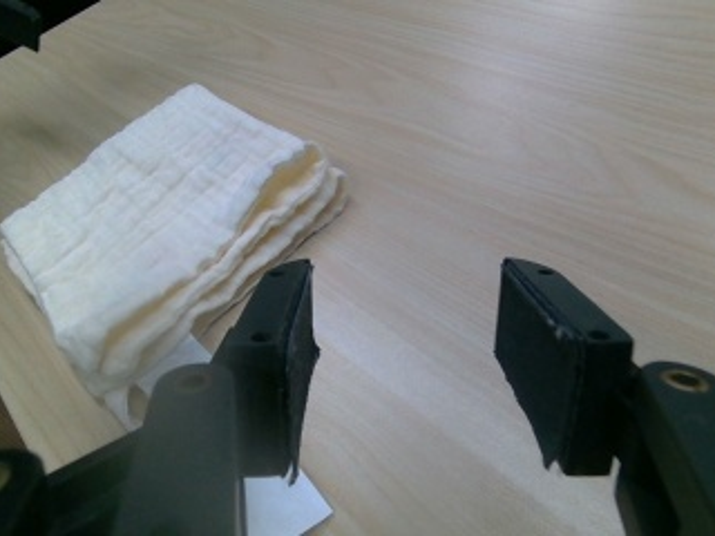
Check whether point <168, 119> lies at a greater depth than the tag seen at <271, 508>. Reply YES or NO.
YES
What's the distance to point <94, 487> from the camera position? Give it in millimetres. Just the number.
61
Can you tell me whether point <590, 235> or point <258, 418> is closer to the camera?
point <258, 418>
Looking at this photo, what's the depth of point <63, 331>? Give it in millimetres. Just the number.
193
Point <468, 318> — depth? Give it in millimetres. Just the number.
182
